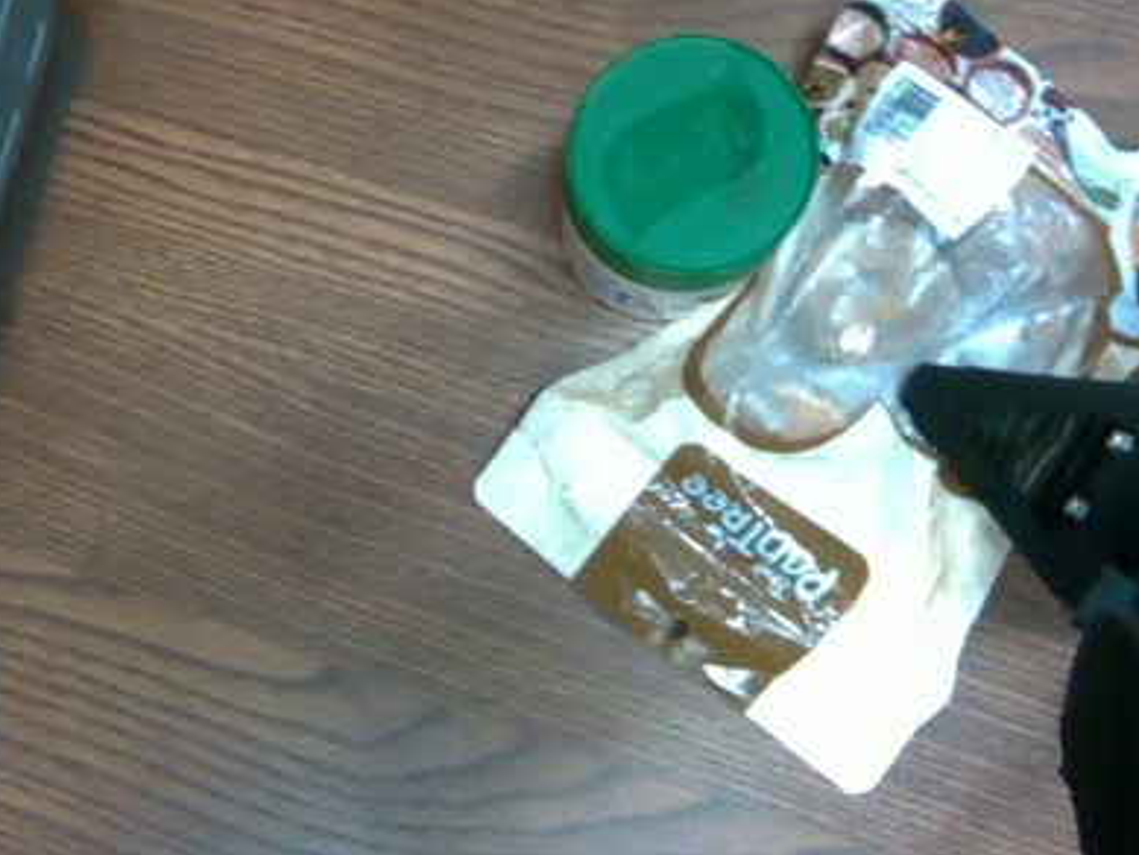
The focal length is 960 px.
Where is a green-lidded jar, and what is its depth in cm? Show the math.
Pixel: (689, 156)
Endpoints: (566, 177), (815, 177)
Apparent size = 815 - 566 = 249 px
True size: about 6.3 cm
Depth = focal length * true size / apparent size = 960 * 6.3 / 249 = 24.3 cm
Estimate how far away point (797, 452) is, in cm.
31.3
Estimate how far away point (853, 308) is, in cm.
31.2
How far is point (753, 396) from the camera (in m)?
0.314
